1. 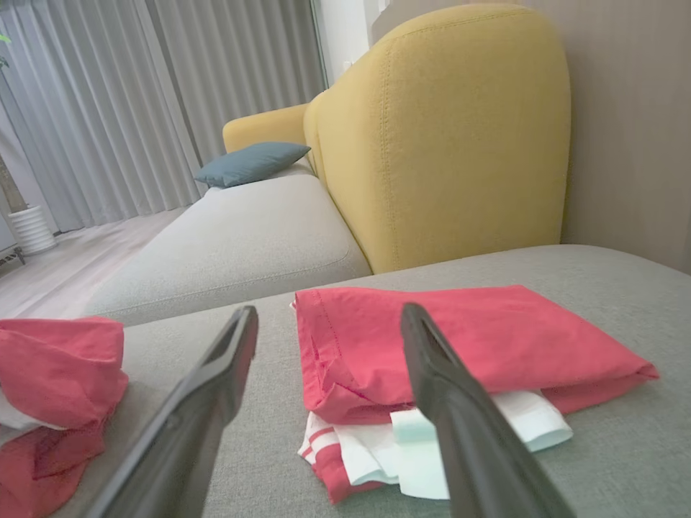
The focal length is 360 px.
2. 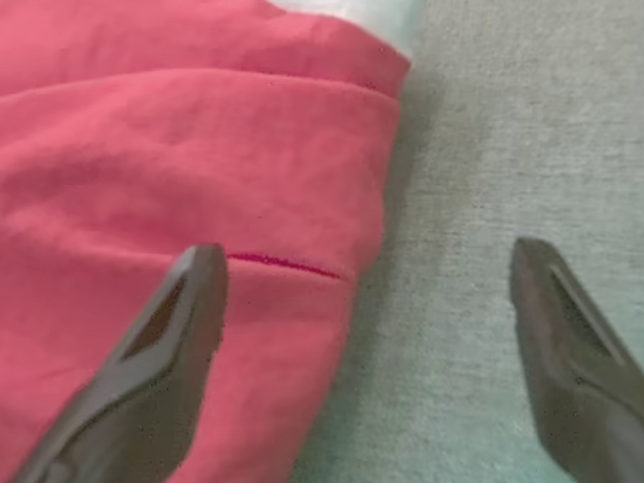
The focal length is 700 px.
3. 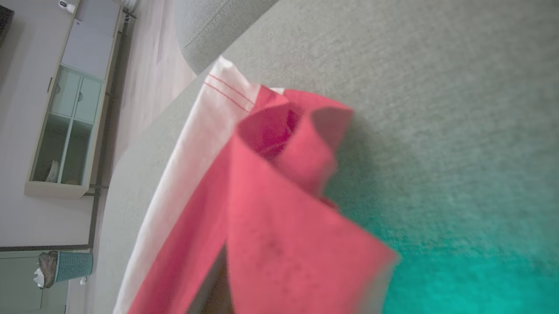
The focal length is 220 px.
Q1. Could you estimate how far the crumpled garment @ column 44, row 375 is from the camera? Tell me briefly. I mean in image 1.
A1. Roughly 0.20 m.

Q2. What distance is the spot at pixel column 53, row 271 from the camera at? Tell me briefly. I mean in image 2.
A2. I'd say 0.13 m.

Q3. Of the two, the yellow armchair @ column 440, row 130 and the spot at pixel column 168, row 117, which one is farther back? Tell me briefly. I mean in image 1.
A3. The spot at pixel column 168, row 117 is deeper.

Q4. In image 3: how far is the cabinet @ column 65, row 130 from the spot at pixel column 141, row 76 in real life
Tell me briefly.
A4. It comes to 0.73 m.

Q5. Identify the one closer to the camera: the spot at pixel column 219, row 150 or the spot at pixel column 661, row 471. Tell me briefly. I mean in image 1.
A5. The spot at pixel column 661, row 471, by the look of it.

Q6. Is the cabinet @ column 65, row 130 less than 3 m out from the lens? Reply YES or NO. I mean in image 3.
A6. YES

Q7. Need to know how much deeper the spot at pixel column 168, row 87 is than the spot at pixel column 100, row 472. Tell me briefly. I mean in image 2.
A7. The spot at pixel column 168, row 87 sits 0.06 m further back.

